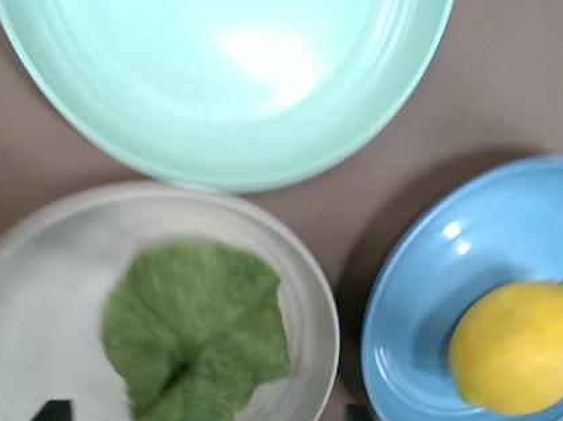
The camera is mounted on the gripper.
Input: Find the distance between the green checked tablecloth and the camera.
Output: not in view
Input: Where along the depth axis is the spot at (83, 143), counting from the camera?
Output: 23.9 centimeters
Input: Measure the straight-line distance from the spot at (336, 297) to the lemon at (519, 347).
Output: 10.4 centimeters
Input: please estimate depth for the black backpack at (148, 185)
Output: not in this picture
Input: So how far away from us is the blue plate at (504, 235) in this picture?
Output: 32.5 centimeters
